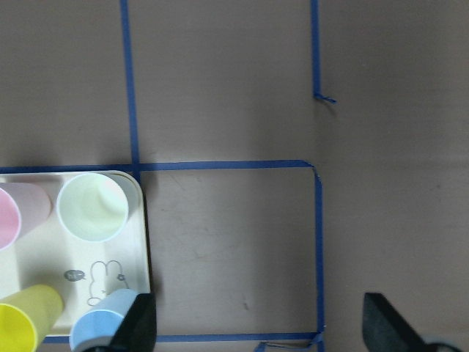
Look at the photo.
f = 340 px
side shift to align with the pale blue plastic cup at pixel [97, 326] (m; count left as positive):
0.182
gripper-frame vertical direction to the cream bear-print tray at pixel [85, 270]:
down
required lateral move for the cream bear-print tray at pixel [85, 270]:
left
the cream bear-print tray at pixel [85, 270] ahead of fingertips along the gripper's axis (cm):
29.0
